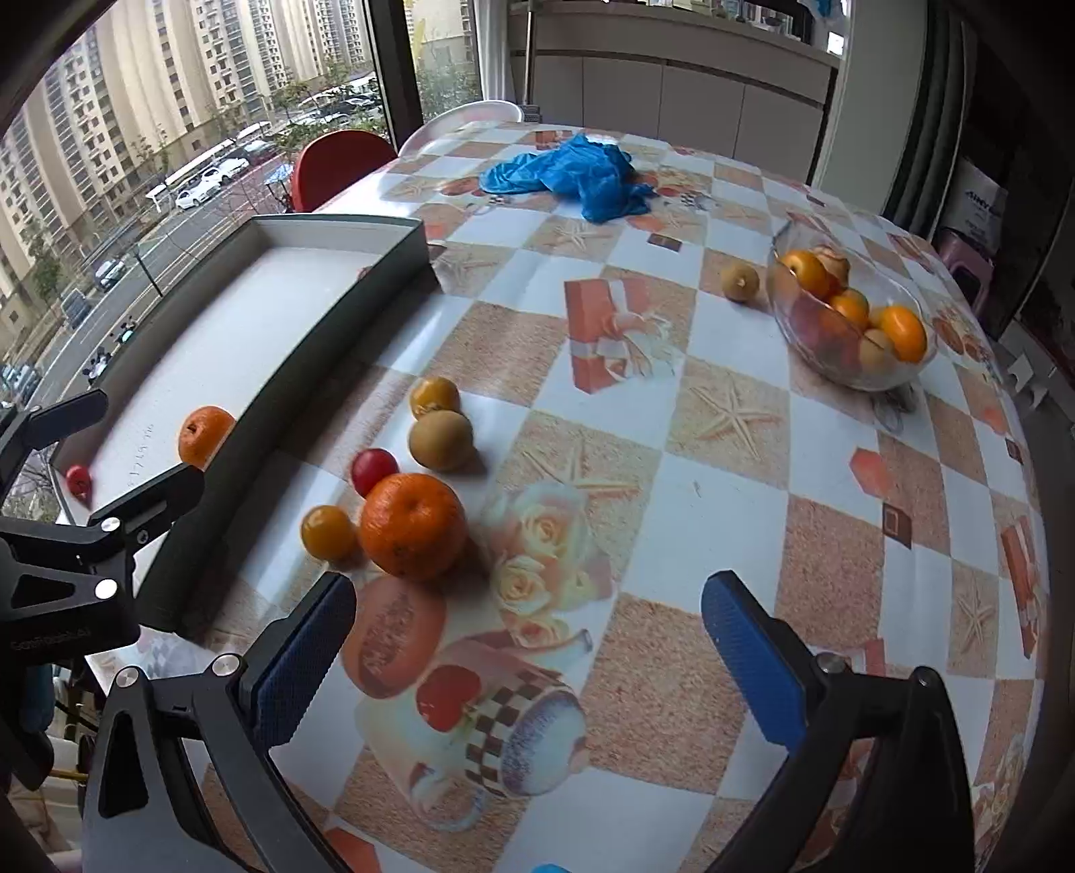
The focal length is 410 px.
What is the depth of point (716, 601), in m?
0.100
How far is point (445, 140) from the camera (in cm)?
42.7
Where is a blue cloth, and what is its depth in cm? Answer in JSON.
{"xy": [595, 174], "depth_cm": 28.2}
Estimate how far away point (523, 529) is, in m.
0.160
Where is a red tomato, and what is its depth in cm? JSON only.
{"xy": [371, 465], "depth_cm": 15.9}
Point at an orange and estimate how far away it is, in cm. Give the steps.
Pixel: (412, 526)
Edge pixels: (363, 507), (464, 545)
Size in the image = √((464 - 363)² + (545 - 507)²) = 108 px
True size ≈ 3.7 cm
Depth = focal length · true size / size in the image = 410 · 3.7 / 108 = 14.0 cm
